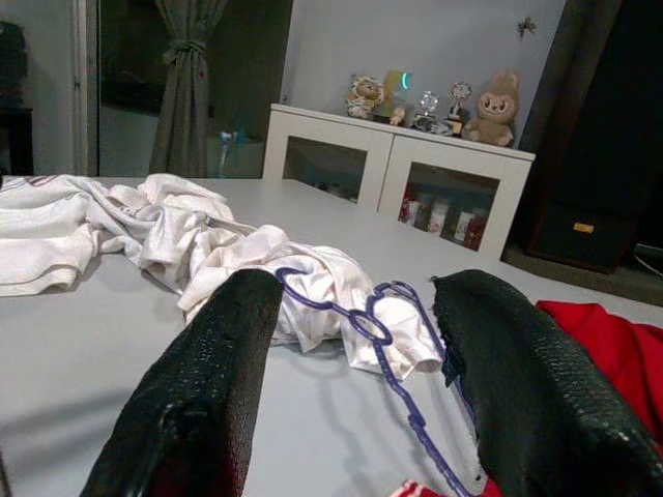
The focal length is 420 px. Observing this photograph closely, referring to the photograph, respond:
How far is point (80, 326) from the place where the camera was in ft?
1.141

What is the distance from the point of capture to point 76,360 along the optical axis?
307 mm

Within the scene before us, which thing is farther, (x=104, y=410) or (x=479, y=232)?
(x=479, y=232)

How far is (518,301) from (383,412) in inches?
10.57

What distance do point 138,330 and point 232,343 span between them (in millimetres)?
327

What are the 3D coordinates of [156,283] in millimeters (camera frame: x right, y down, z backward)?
(-185, 44, -447)

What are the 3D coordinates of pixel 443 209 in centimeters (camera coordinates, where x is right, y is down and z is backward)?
(36.1, -10.3, -133.2)

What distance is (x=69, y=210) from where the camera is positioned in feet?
1.596

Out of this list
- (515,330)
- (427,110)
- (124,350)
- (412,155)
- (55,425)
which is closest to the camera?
(515,330)

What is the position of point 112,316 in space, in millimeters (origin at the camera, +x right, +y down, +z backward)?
(-193, 66, -372)

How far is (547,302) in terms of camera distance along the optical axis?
1.514ft

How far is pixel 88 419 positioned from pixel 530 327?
0.280m

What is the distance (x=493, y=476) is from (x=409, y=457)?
0.227 metres

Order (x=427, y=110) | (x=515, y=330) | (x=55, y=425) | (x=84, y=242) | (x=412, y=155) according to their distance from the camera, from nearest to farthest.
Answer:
1. (x=515, y=330)
2. (x=55, y=425)
3. (x=84, y=242)
4. (x=412, y=155)
5. (x=427, y=110)

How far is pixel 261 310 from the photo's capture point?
9.2cm

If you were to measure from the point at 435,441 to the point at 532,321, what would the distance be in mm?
264

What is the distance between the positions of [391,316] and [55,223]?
1.255ft

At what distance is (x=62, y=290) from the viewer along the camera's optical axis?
1.296ft

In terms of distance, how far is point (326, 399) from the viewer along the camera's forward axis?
0.322 metres

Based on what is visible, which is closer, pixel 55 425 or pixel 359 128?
pixel 55 425

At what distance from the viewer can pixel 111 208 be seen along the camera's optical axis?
1.571 feet

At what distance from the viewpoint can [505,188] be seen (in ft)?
3.918

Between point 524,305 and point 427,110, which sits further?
point 427,110
